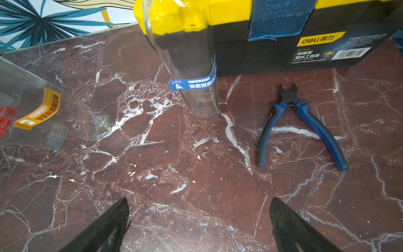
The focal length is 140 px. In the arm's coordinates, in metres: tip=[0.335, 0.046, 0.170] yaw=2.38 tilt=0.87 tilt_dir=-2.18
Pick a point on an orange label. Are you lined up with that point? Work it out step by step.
Orange label: at (37, 111)
Where the gripper would land if it went straight down: (215, 194)
Gap right in the picture ≈ -0.241 m
Gap up in the picture ≈ 0.102 m
Picture right, in the arm's axes = (cos(yaw), sin(yaw)) = (cos(2.38), sin(2.38)) = (-0.724, 0.690)
Picture up, in the arm's axes = (-sin(yaw), cos(yaw)) = (-0.690, -0.724)
Move = gap right × picture right + gap up × picture up = -0.241 × (-0.724, 0.690) + 0.102 × (-0.690, -0.724) = (0.104, -0.240) m
Target = tip + move = (0.335, 0.046) + (0.104, -0.240) = (0.439, -0.194) m
Length of the move = √(0.104² + (-0.240)²) = 0.262 m
Lined up (within 0.02 m)? 0.262 ≥ 0.02, so no
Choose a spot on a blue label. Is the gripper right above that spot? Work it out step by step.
Blue label: at (194, 83)
Where the gripper would land if it went straight down: (215, 194)
Gap right in the picture ≈ -0.012 m
Gap up in the picture ≈ 0.118 m
Picture right, in the arm's axes = (cos(yaw), sin(yaw)) = (cos(2.38), sin(2.38)) = (-0.724, 0.690)
Picture up, in the arm's axes = (-sin(yaw), cos(yaw)) = (-0.690, -0.724)
Move = gap right × picture right + gap up × picture up = -0.012 × (-0.724, 0.690) + 0.118 × (-0.690, -0.724) = (-0.073, -0.094) m
Target = tip + move = (0.335, 0.046) + (-0.073, -0.094) = (0.262, -0.048) m
Length of the move = √((-0.073)² + (-0.094)²) = 0.119 m
Lined up (within 0.02 m)? 0.119 ≥ 0.02, so no
